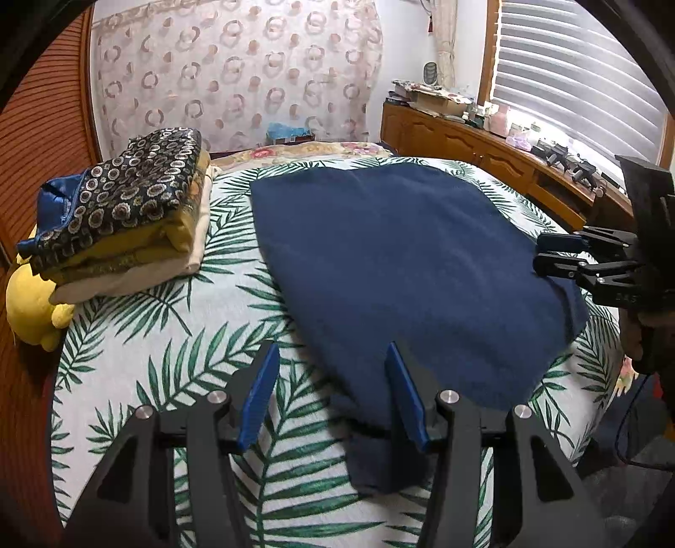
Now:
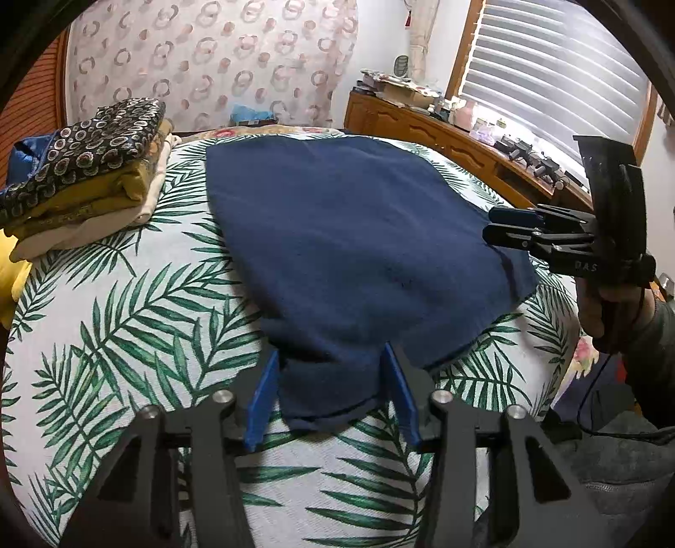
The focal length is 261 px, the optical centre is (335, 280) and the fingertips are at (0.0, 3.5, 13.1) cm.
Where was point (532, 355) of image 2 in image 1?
[579, 398]
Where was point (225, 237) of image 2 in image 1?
[283, 292]
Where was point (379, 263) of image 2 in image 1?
[440, 322]
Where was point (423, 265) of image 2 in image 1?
[484, 320]
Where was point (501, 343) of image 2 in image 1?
[552, 389]
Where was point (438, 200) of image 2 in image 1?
[494, 237]
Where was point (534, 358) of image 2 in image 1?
[580, 400]
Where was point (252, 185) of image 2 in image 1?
[305, 231]
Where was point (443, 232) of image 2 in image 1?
[501, 276]
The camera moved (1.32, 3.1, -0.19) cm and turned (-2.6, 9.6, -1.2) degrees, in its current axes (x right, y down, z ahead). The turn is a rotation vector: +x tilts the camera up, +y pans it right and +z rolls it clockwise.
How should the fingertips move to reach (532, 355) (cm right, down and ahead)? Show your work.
Same point in image 1: (579, 398)
Lens distortion: too large to triangulate
Estimated depth ≈ 15.2 cm
Right of the camera ≈ 15.2 cm
Down from the camera ≈ 5.9 cm
From the fingertips = (right, down, depth) - fingertips = (15.2, 5.9, 15.2) - (0.0, 3.5, 13.1) = (15.2, 2.4, 2.1) cm
Would the fingertips close on that exact spot? no
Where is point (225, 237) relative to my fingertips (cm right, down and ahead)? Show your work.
Same point in image 1: (283, 292)
Lens distortion: too large to triangulate
Estimated depth ≈ 16.4 cm
Right of the camera ≈ -7.5 cm
Down from the camera ≈ -2.9 cm
From the fingertips = (right, down, depth) - fingertips = (-7.5, -2.9, 16.4) - (0.0, 3.5, 13.1) = (-7.5, -6.4, 3.3) cm
Would the fingertips close on that exact spot? no
